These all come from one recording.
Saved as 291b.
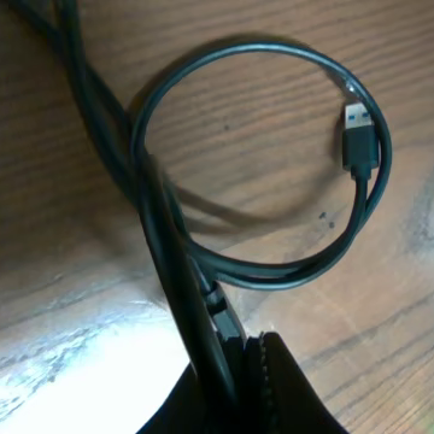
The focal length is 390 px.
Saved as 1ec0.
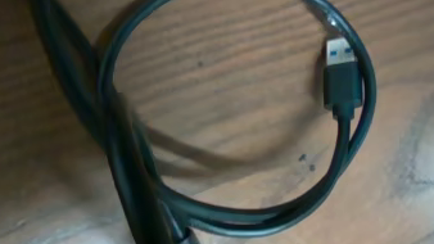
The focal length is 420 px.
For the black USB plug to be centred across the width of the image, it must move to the left.
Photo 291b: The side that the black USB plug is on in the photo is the right.
